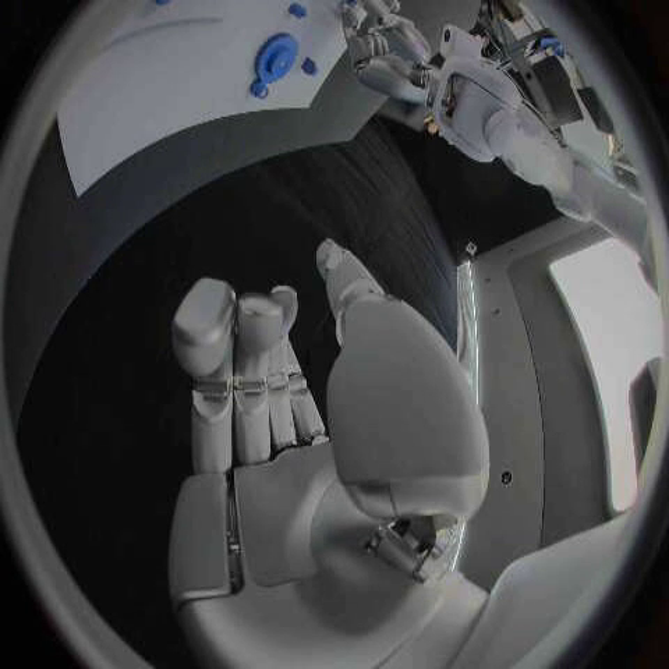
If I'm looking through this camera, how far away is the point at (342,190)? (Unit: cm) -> 101.9 centimeters
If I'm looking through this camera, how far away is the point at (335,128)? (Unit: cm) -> 42.1 centimeters
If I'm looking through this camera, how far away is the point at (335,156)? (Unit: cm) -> 102.9 centimeters
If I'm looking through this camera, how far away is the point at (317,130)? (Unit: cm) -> 36.7 centimeters
